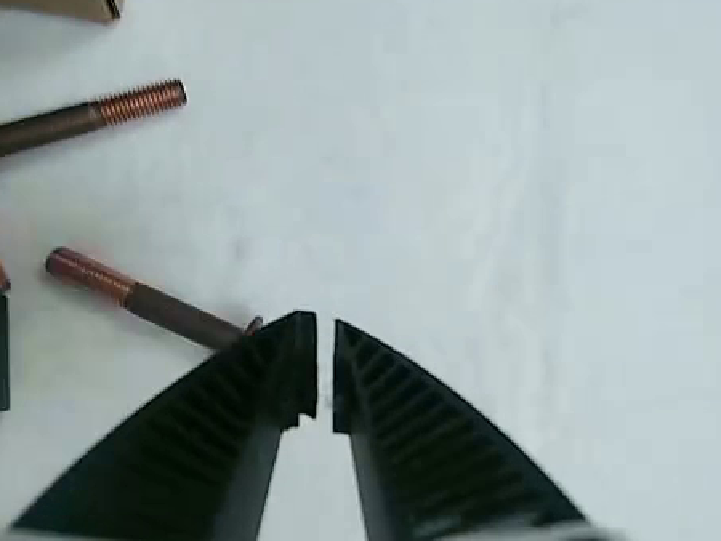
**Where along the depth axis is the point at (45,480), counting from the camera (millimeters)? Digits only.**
215

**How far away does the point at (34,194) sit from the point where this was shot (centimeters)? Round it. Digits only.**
22

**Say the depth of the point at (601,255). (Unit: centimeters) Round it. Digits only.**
24

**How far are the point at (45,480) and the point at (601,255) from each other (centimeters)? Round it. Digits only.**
18

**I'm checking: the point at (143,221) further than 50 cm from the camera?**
No.

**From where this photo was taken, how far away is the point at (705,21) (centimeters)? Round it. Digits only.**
25

